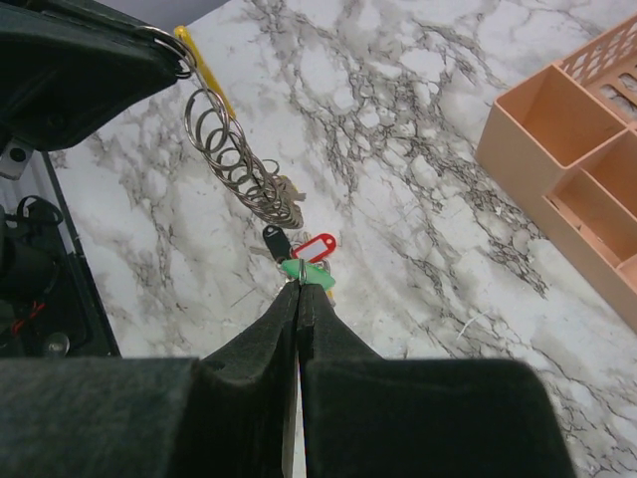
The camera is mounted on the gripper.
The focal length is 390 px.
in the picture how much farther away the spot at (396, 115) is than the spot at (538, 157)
126 millimetres.
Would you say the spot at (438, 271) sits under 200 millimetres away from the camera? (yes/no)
No.
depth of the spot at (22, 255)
392 millimetres.
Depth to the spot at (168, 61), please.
136 millimetres.
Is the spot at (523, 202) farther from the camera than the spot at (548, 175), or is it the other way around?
The spot at (523, 202).
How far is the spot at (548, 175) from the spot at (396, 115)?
183 millimetres.
